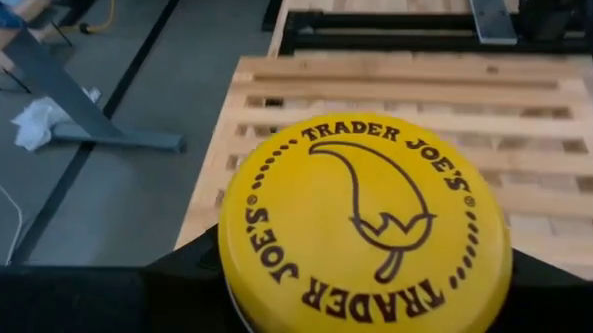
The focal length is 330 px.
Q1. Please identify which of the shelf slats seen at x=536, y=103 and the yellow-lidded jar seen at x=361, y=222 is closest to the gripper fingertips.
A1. yellow-lidded jar

